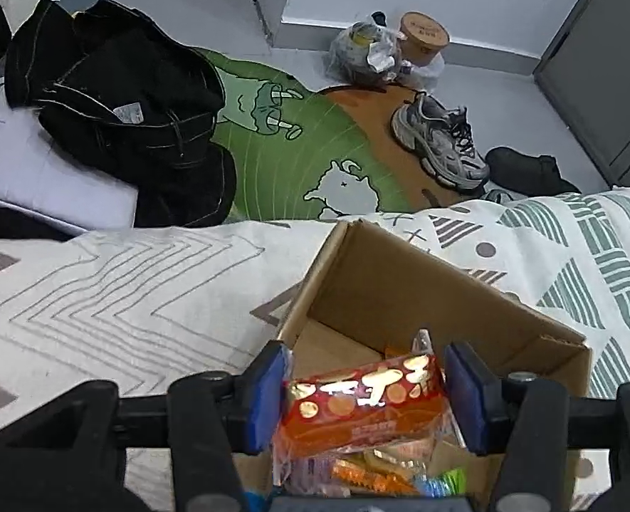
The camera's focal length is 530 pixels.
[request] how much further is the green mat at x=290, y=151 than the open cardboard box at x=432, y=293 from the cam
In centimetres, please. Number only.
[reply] 80.1
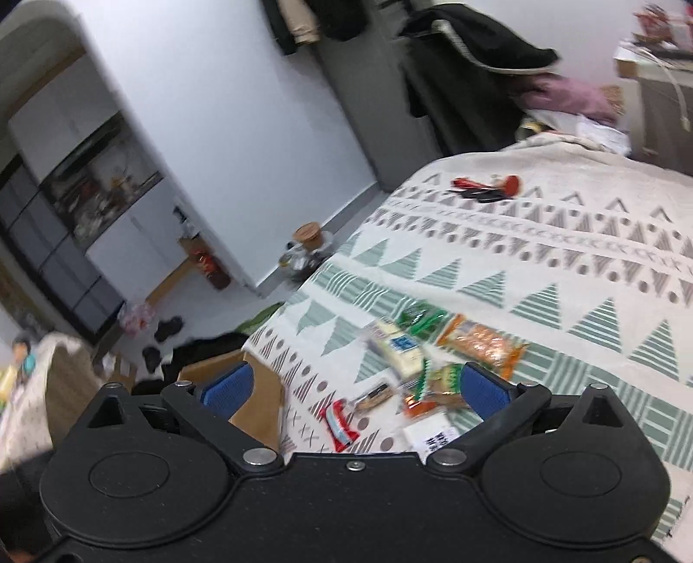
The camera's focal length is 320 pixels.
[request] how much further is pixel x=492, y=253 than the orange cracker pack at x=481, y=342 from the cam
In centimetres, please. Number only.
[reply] 11.9
